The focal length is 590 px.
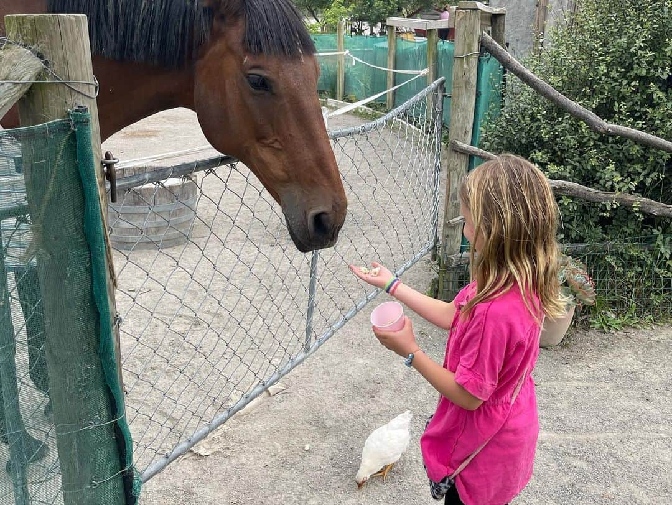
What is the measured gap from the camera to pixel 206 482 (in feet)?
8.52

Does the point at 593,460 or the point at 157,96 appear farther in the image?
the point at 593,460

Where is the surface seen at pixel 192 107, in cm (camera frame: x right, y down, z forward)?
(-58, -59, 238)

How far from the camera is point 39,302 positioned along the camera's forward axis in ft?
4.07

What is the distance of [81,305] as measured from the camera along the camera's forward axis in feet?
4.28

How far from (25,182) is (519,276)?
119 centimetres

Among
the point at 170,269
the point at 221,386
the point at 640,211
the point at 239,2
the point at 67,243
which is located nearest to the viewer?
the point at 67,243

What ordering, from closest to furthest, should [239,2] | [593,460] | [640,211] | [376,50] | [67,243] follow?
[67,243] → [239,2] → [593,460] → [640,211] → [376,50]

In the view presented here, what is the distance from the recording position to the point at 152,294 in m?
4.50

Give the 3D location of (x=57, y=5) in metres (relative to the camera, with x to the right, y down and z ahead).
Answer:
(-0.98, -0.87, 2.05)

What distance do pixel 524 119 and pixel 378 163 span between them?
4384 millimetres

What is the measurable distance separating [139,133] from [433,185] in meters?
8.76

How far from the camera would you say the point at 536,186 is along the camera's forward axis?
1.58 m

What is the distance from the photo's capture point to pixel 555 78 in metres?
4.17

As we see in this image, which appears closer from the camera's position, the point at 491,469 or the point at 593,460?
the point at 491,469

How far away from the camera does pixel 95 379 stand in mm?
1373

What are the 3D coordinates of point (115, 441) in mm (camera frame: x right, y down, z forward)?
(-544, 467, 1445)

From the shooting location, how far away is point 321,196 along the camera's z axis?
81.4 inches

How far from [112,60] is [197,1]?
396 millimetres

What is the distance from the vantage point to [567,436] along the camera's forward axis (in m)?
2.99

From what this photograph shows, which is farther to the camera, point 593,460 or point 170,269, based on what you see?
point 170,269

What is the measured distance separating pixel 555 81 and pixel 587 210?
95cm

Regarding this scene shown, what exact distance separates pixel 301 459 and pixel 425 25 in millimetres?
8721
